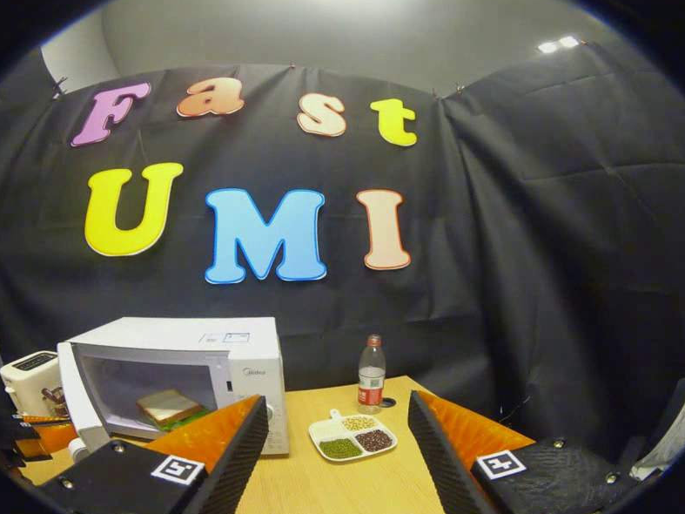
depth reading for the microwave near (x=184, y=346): 15.1in
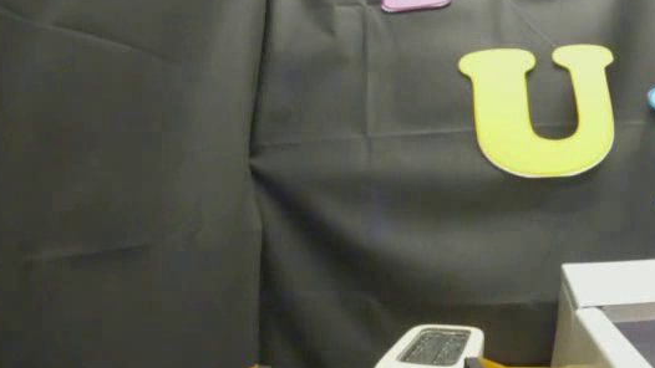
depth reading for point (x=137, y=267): 24.1in
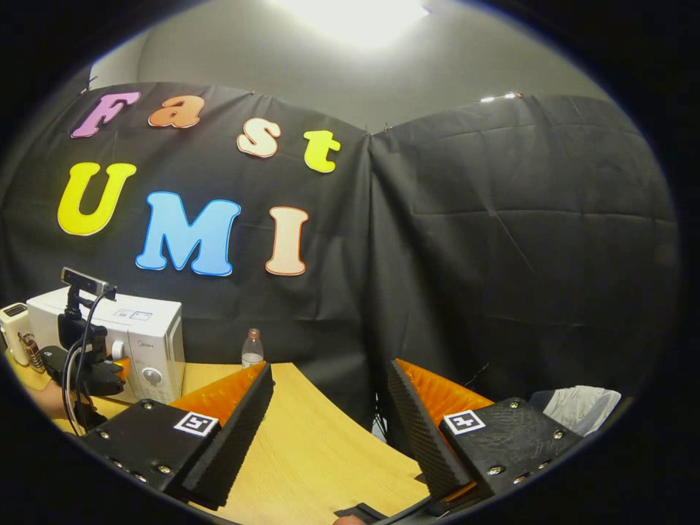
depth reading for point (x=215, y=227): 27.9in
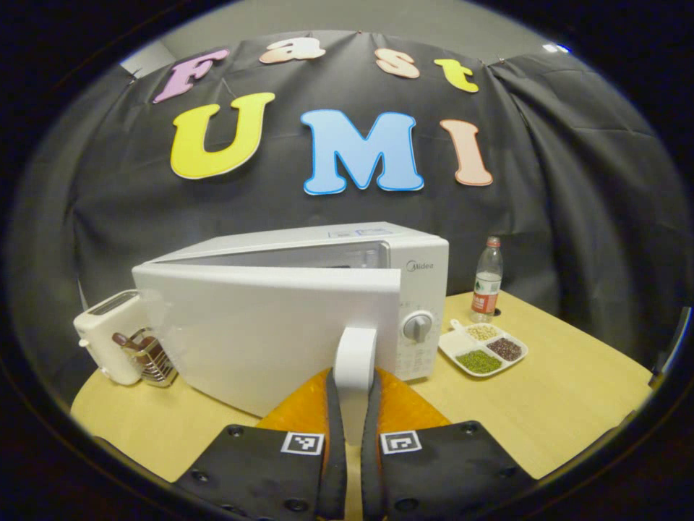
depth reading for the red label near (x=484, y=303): 18.4in
